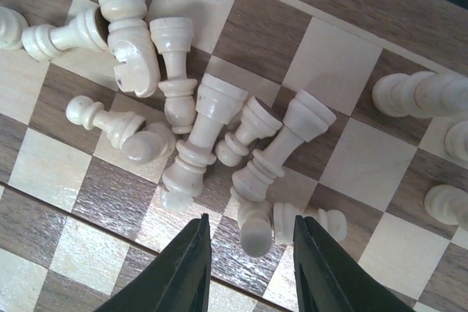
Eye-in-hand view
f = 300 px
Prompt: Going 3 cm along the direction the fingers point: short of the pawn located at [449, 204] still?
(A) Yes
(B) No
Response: (B) No

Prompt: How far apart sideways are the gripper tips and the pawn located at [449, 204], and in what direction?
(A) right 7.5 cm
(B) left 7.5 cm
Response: (A) right 7.5 cm

